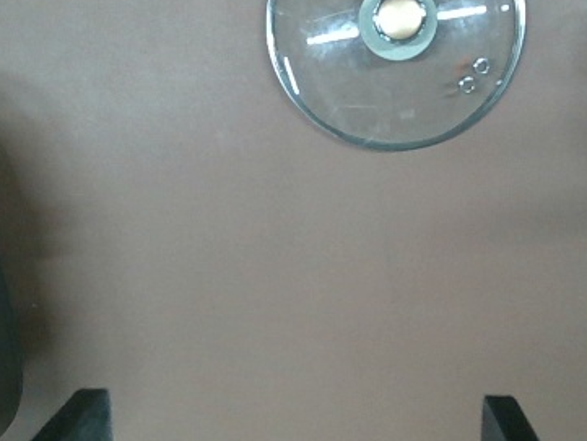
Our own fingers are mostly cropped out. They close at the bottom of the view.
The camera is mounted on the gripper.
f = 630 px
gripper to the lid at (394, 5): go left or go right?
right
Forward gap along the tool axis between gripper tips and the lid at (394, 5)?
403mm
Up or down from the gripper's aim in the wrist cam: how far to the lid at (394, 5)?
189mm up
